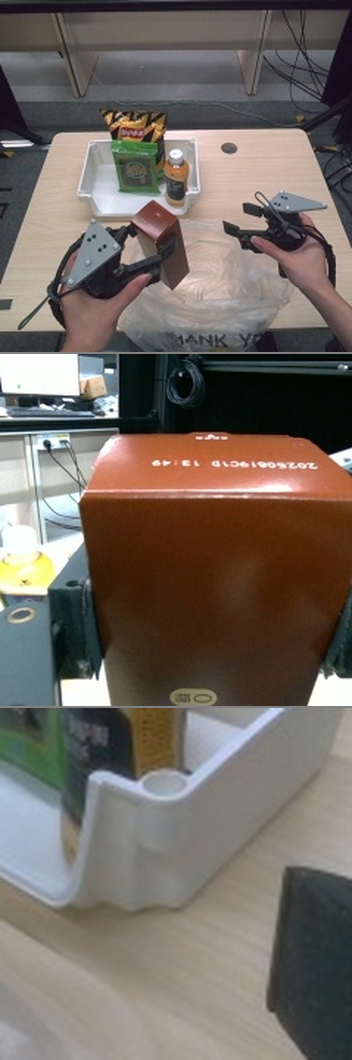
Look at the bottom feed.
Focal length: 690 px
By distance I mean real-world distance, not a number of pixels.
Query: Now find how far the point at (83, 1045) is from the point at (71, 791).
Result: 4.3 in
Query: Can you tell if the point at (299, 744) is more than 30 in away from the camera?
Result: nope
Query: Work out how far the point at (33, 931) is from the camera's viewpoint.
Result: 12.1 in
